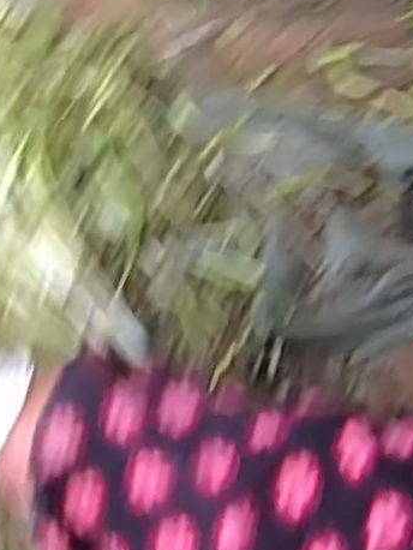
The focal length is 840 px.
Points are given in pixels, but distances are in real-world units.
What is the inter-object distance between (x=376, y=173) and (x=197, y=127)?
0.23 meters

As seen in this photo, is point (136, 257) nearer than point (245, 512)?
No

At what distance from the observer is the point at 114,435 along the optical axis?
1.047 feet

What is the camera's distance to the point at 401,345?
0.95 metres

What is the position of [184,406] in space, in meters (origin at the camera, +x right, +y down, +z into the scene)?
(-0.009, 0.051, 0.343)

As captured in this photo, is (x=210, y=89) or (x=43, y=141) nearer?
(x=43, y=141)

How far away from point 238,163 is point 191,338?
0.28 m

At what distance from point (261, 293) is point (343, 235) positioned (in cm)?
13.1

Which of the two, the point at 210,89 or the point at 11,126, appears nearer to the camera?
the point at 11,126

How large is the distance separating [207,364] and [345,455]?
0.51 meters

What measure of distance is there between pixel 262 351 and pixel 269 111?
1.068 feet

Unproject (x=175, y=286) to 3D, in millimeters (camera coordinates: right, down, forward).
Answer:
(-31, 10, 855)

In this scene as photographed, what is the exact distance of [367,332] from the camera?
959mm

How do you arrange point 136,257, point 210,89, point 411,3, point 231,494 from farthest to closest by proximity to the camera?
1. point 411,3
2. point 210,89
3. point 136,257
4. point 231,494

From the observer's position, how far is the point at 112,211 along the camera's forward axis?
87.3 centimetres

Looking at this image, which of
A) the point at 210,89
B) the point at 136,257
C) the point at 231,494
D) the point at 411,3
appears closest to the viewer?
the point at 231,494

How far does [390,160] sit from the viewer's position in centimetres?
106.0

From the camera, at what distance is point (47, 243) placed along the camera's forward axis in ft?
2.71

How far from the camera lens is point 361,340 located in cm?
95.7

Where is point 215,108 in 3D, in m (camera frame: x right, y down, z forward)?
(0.012, -0.212, 1.055)

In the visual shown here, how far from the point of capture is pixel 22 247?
2.724 ft

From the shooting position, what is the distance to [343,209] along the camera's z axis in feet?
3.28

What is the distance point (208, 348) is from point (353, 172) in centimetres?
35.6
